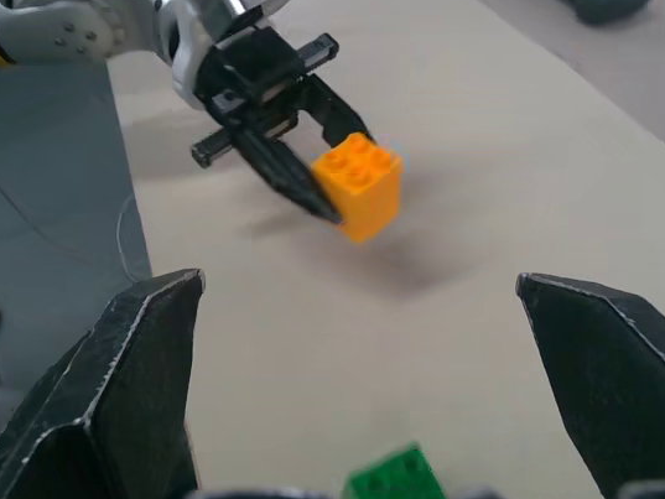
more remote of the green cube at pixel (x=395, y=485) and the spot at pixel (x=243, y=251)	spot at pixel (x=243, y=251)
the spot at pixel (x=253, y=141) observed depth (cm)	25.7
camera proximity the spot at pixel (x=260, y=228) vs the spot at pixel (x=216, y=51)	spot at pixel (x=216, y=51)
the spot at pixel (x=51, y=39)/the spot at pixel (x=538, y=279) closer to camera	spot at pixel (x=538, y=279)
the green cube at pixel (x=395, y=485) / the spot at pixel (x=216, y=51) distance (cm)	22.7
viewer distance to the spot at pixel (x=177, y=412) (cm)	8.0
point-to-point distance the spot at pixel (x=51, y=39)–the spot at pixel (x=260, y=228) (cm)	16.9
